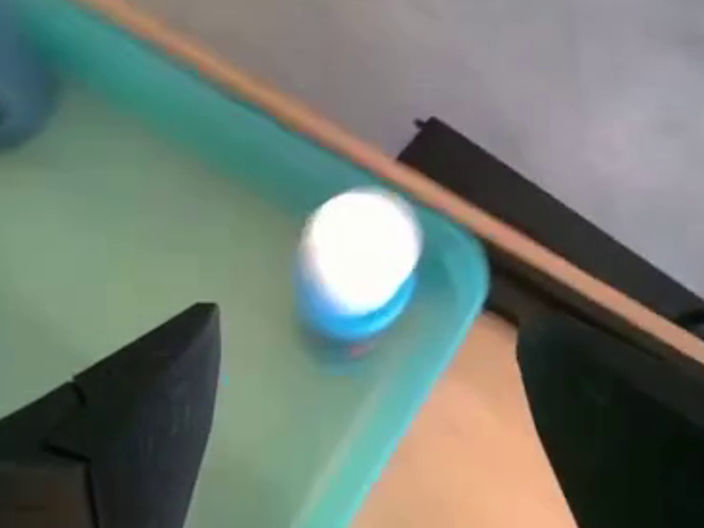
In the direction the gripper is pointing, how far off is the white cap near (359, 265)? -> Along the tool axis, the white cap near (359, 265) sits beyond the tool tip by 1.8 in.
